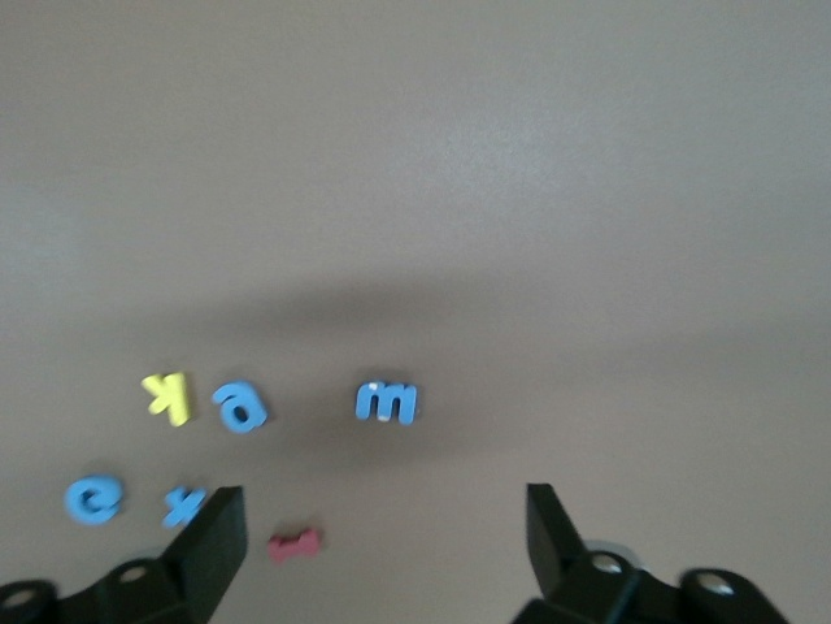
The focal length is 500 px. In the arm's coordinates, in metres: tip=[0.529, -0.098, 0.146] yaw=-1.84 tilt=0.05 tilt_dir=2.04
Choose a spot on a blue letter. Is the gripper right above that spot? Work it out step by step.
Blue letter: pixel (394, 393)
Spot straight below the gripper: (407, 372)
Error right in the image ≈ -0.008 m
Error up in the image ≈ -0.013 m
Image right, in the arm's axes = (cos(yaw), sin(yaw)) = (cos(-1.84), sin(-1.84)) = (-0.266, -0.964)
Image up, in the arm's axes = (-sin(yaw), cos(yaw)) = (0.964, -0.266)
Move = error right × image right + error up × image up = -0.008 × (-0.266, -0.964) + (-0.013) × (0.964, -0.266) = (-0.010, 0.011) m
Goal = tip + move = (0.529, -0.098) + (-0.010, 0.011) = (0.519, -0.087) m
Length of the move = √((-0.010)² + 0.011²) = 0.015 m
Lined up (within 0.02 m)? 0.015 < 0.02, so yes
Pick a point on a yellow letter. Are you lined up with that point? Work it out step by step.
Yellow letter: pixel (169, 389)
Spot straight below the gripper: (407, 372)
Error right in the image ≈ -0.150 m
Error up in the image ≈ -0.008 m
Image right, in the arm's axes = (cos(yaw), sin(yaw)) = (cos(-1.84), sin(-1.84)) = (-0.266, -0.964)
Image up, in the arm's axes = (-sin(yaw), cos(yaw)) = (0.964, -0.266)
Move = error right × image right + error up × image up = -0.150 × (-0.266, -0.964) + (-0.008) × (0.964, -0.266) = (0.032, 0.147) m
Goal = tip + move = (0.529, -0.098) + (0.032, 0.147) = (0.561, 0.049) m
Length of the move = √(0.032² + 0.147²) = 0.150 m
Lined up (within 0.02 m)? 0.150 ≥ 0.02, so no
